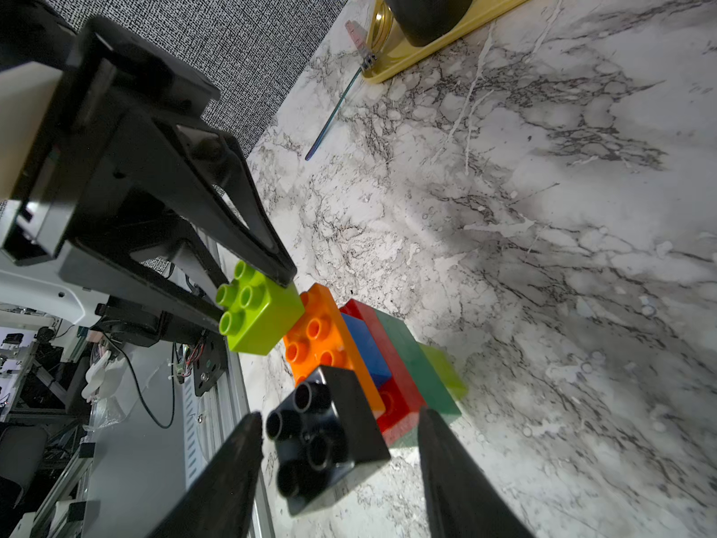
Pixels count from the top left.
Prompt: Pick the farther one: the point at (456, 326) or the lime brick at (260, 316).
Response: The point at (456, 326).

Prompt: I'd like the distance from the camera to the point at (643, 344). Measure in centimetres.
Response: 16.8 centimetres.

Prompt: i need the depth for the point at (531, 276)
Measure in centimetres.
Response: 21.0 centimetres.

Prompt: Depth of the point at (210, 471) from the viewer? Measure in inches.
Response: 2.7 inches.

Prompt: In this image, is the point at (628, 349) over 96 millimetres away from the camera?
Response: Yes.

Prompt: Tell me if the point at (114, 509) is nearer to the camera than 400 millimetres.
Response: No.

